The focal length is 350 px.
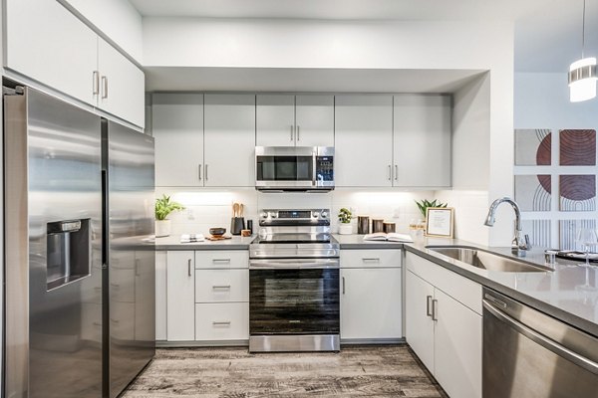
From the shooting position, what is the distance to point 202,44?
2561 millimetres

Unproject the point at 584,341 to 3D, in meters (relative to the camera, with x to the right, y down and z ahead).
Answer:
(0.90, 0.45, 1.10)

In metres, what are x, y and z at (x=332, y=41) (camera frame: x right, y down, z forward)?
(0.25, -1.17, 2.60)

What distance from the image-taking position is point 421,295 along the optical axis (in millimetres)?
2525

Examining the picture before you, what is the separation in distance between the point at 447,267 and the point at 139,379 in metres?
2.18

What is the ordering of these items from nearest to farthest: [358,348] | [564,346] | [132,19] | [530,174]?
1. [564,346]
2. [132,19]
3. [358,348]
4. [530,174]

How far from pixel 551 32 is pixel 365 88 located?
4.82 ft

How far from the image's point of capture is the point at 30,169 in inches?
54.1

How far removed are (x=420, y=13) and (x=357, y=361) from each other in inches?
102

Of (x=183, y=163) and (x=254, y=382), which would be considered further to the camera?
(x=183, y=163)

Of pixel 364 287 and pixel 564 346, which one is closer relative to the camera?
pixel 564 346

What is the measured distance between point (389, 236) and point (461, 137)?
1.07m

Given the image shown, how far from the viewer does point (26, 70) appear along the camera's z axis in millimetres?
1439

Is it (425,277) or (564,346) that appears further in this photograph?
(425,277)

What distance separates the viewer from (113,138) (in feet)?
6.56

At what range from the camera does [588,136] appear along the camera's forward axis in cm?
352

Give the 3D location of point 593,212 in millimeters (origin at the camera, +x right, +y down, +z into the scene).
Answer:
(2923, 134, 3494)

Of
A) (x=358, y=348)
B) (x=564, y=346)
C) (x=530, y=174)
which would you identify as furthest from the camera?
(x=530, y=174)

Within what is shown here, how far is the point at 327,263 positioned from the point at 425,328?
0.84 m

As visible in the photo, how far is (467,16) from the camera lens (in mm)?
2549

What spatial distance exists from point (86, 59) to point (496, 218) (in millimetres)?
2911

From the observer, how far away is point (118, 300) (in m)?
2.11

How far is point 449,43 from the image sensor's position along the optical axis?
263cm
